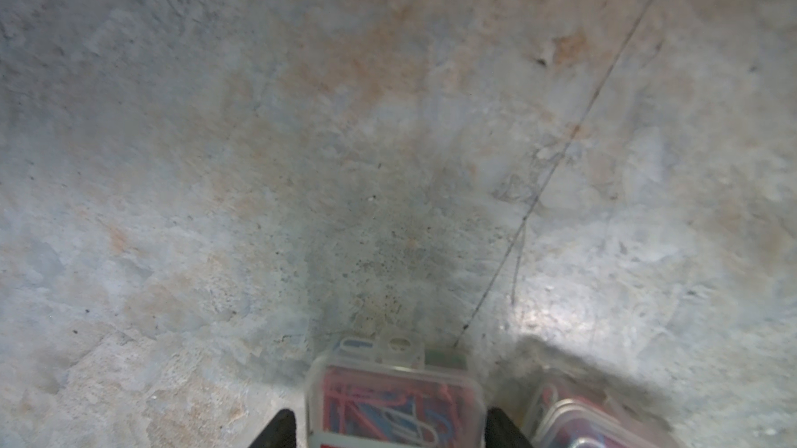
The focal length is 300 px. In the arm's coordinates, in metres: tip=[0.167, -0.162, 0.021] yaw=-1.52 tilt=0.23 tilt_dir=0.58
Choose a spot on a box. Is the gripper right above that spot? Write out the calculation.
Box: at (395, 410)
Where the gripper would land: (389, 420)
Gap right in the picture ≈ 0.002 m
Gap up in the picture ≈ 0.005 m
Picture right, in the arm's axes = (cos(yaw), sin(yaw)) = (cos(-1.52), sin(-1.52)) = (0.051, -0.999)
Picture up, in the arm's axes = (-sin(yaw), cos(yaw)) = (0.999, 0.051)
Move = gap right · picture right + gap up · picture up = 0.002 · (0.051, -0.999) + 0.005 · (0.999, 0.051) = (0.005, -0.002) m
New position = tip + move = (0.167, -0.162) + (0.005, -0.002) = (0.172, -0.164) m
Length of the move = √(0.005² + (-0.002)²) = 0.005 m
Lined up (within 0.02 m)? 0.005 < 0.02, so yes
